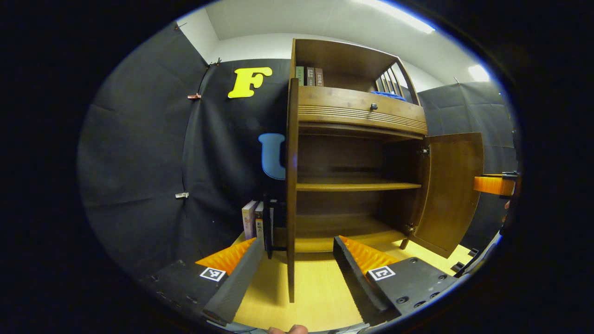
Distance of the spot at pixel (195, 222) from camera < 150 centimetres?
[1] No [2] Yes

2

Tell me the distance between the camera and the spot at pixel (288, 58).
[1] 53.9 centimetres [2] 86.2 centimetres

2

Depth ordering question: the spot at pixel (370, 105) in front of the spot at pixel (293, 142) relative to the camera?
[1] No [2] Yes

1

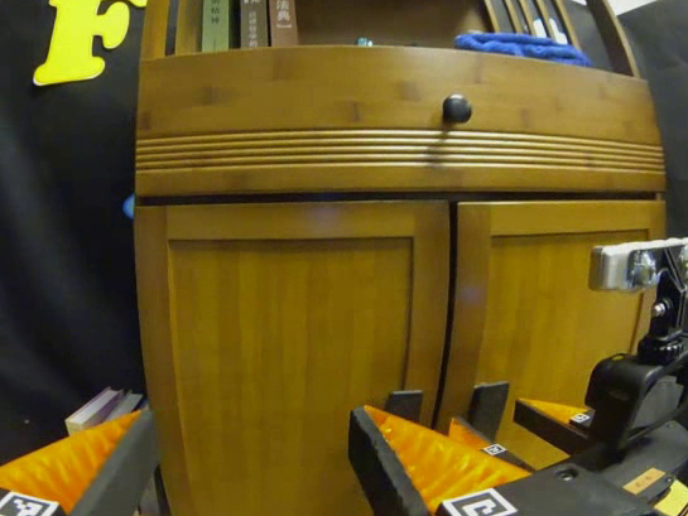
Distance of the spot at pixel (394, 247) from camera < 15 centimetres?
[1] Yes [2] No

2

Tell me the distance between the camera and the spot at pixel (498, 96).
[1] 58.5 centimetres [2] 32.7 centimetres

2

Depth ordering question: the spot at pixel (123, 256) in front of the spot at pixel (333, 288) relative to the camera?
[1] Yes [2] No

2

